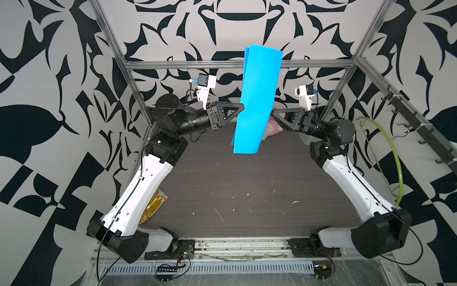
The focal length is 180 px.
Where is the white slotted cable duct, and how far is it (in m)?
(113, 270), 0.707 m
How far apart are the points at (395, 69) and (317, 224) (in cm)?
72.3
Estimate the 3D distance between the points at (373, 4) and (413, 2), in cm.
13.3
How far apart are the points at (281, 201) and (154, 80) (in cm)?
94.0
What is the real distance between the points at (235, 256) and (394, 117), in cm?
86.2
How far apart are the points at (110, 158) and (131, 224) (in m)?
0.593
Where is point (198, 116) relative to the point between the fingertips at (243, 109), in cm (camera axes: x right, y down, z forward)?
-12.3, 2.4, -3.1
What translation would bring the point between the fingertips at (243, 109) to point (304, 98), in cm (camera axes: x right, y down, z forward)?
18.2, -3.8, 3.0
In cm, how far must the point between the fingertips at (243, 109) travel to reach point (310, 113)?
18.9
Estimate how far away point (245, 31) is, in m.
0.831
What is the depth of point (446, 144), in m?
0.546
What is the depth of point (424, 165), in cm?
68.5
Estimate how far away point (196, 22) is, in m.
0.801
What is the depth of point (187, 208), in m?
0.872
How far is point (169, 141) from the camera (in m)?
0.456
